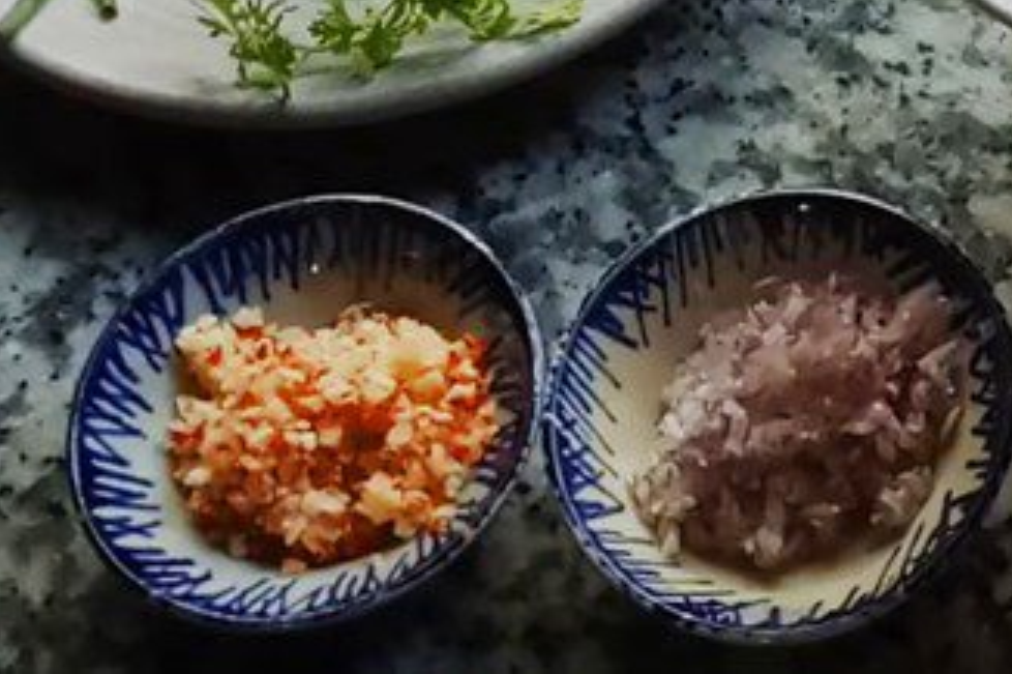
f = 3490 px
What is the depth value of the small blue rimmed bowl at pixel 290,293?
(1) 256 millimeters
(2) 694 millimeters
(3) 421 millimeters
2
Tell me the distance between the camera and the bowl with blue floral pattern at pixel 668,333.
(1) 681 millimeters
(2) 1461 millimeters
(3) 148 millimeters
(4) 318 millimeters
1
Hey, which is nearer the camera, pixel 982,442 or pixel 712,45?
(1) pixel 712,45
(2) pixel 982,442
2
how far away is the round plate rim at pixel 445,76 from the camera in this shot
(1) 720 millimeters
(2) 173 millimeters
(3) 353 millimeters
1
